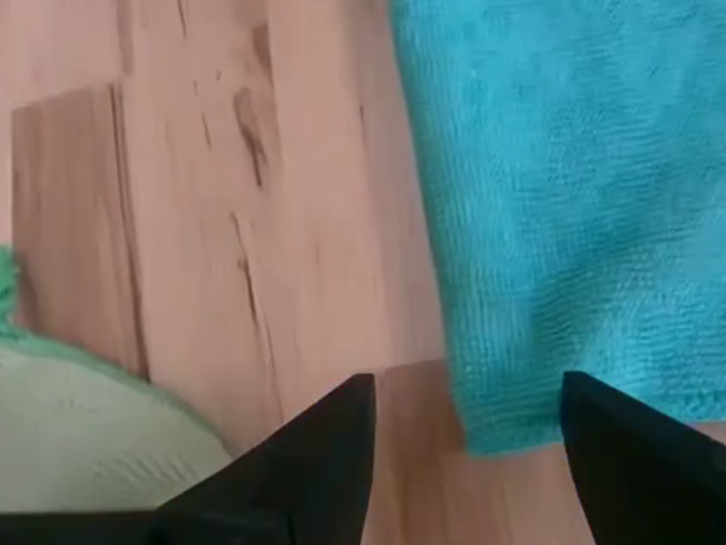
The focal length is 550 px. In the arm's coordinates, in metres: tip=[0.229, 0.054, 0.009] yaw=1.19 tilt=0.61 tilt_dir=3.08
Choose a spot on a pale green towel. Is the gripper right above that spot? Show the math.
Pale green towel: at (31, 440)
Where the gripper would land: (482, 398)
Error right in the picture ≈ -0.125 m
Error up in the picture ≈ -0.010 m
Picture right, in the arm's axes = (cos(yaw), sin(yaw)) = (cos(1.19), sin(1.19)) = (0.372, 0.928)
Picture up, in the arm's axes = (-sin(yaw), cos(yaw)) = (-0.928, 0.372)
Move = error right · picture right + error up · picture up = -0.125 · (0.372, 0.928) + (-0.010) · (-0.928, 0.372) = (-0.037, -0.120) m
Goal = tip + move = (0.229, 0.054) + (-0.037, -0.120) = (0.192, -0.066) m
Distance to move = √((-0.037)² + (-0.120)²) = 0.126 m
Lined up (within 0.02 m)? 0.126 ≥ 0.02, so no
